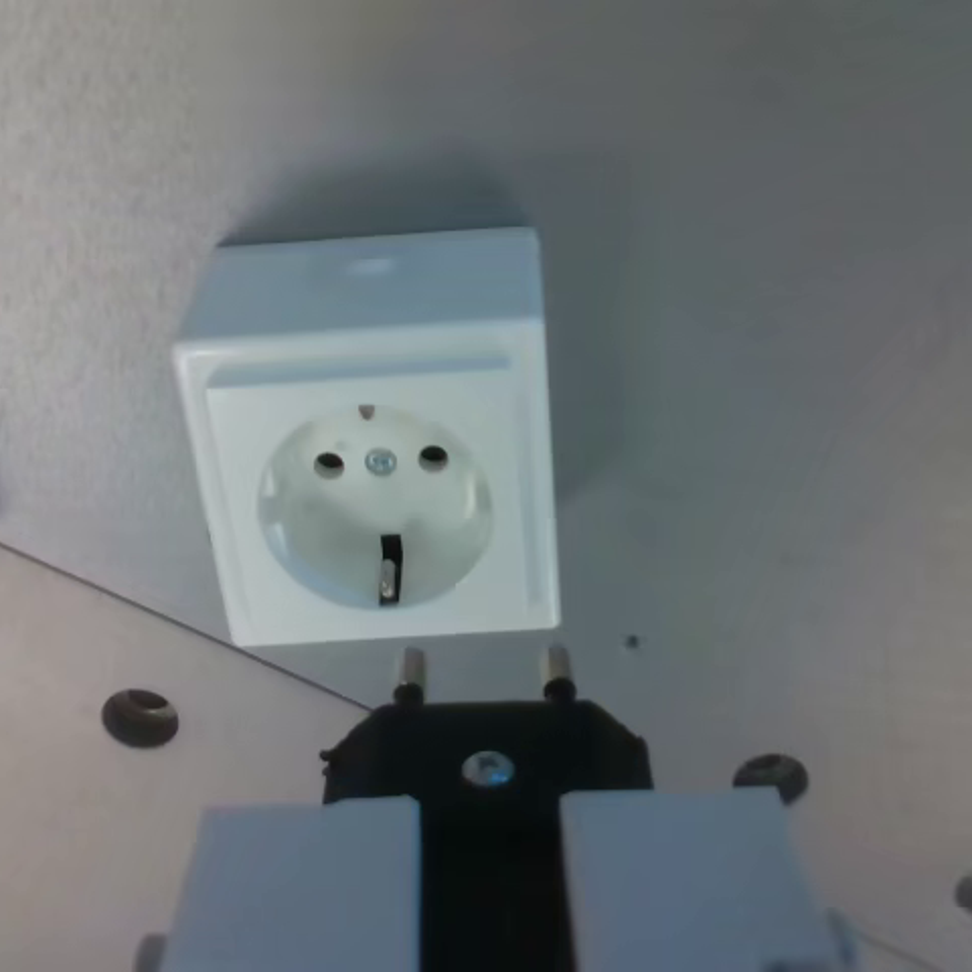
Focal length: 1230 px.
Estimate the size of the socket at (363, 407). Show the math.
True span ~ 7.2 cm
Opposite edges: (353, 240), (377, 636)
Span in pixels = sqrt((377 - 353)**2 + (636 - 240)**2) = 397 px
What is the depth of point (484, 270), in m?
0.214
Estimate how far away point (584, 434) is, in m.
0.252
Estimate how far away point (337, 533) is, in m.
0.222
